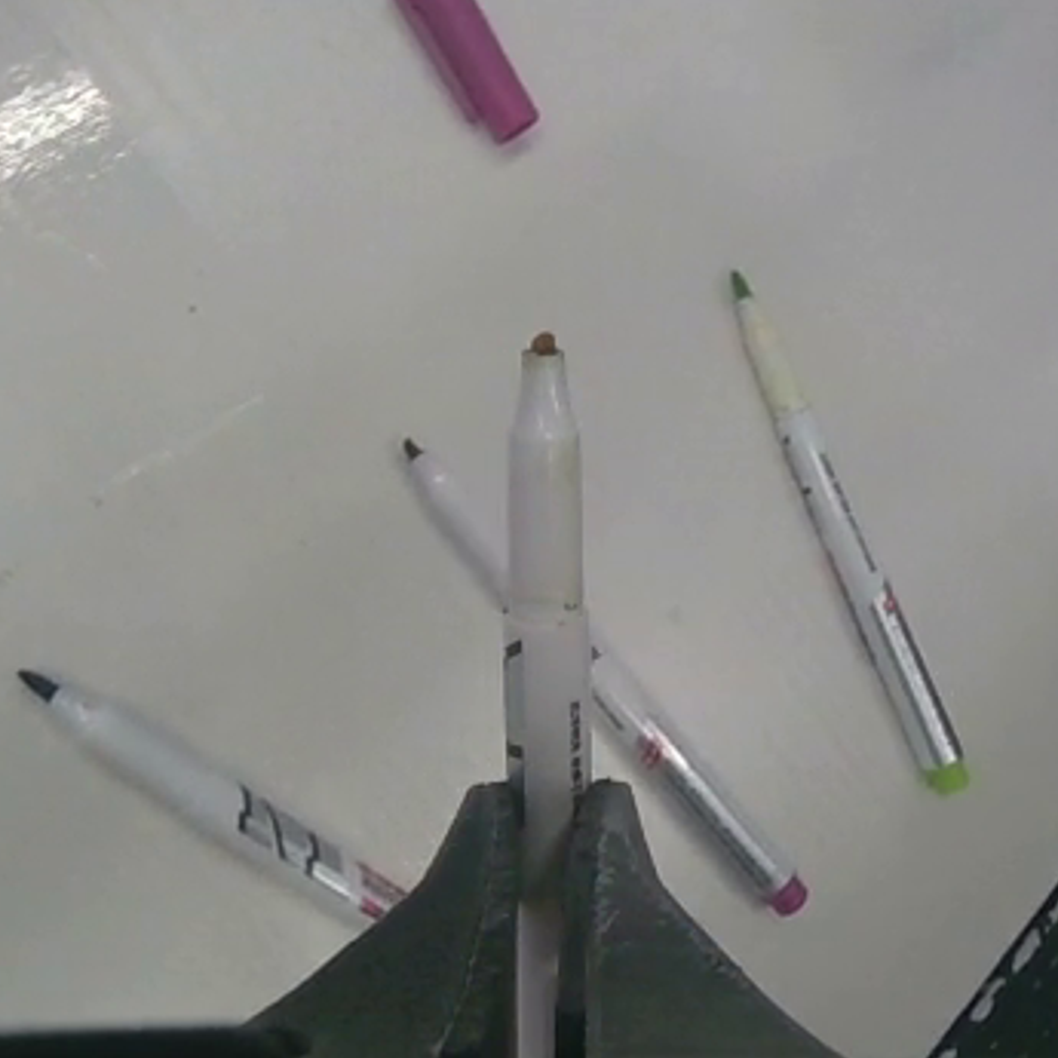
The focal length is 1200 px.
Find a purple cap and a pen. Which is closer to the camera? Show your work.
Purple cap: at (440, 7), depth ≈ 24.5 cm
Pen: at (869, 596), depth ≈ 28.4 cm
Compare the depths: 24.5 < 28.4
Closer to the camera: purple cap
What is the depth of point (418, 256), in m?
0.246
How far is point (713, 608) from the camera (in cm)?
27.0
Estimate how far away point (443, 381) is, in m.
0.246
